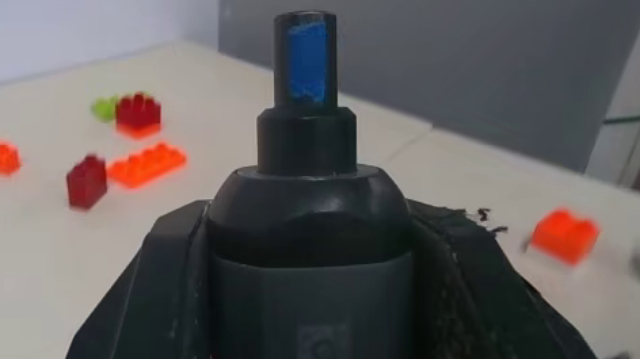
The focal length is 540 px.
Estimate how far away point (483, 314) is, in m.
0.064
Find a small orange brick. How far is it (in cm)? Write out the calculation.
Location: (564, 235)
Edge pixels: (539, 222), (592, 248)
Size in the image = √((592 - 539)² + (248 - 222)²) = 59 px
Real size ≈ 3.8 cm
Depth = focal length · real size / size in the image = 540 · 3.8 / 59 = 34.8 cm
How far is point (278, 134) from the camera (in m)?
0.084
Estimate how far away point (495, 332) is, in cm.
6.3
